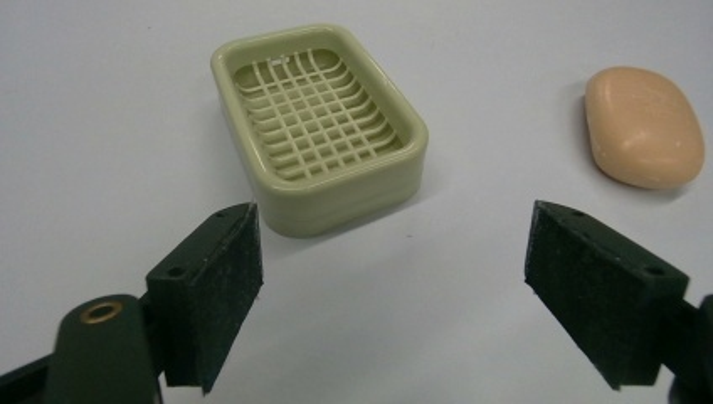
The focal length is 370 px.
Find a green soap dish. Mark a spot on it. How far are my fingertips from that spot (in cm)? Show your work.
Where the fingertips would meet: pixel (387, 226), depth ≈ 11.4 cm
Green soap dish: pixel (315, 122), depth ≈ 19.6 cm
Forward = object depth - fingertip depth = 19.6 - 11.4 = 8.2 cm
Right of the fingertips ≈ -3.2 cm
Down from the fingertips ≈ -5.0 cm
Straight-line distance = sqrt(forward^2 + right^2 + down^2) = sqrt(8.2^2 + (-3.2)^2 + (-5.0)^2) = 10.1 cm
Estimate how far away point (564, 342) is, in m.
0.15
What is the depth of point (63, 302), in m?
0.15
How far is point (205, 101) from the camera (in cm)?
22.7
